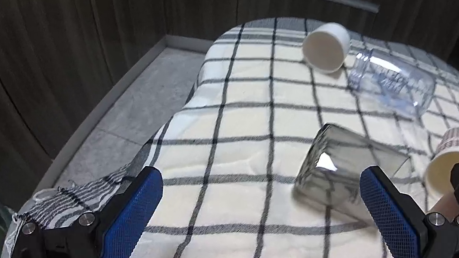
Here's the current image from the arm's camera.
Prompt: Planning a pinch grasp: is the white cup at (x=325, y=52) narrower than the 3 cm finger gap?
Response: No

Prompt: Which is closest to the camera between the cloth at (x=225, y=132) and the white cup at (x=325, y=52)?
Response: The cloth

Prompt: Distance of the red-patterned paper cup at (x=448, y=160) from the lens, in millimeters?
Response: 196 mm

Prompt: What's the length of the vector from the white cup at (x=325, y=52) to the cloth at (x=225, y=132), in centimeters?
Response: 19.3 cm

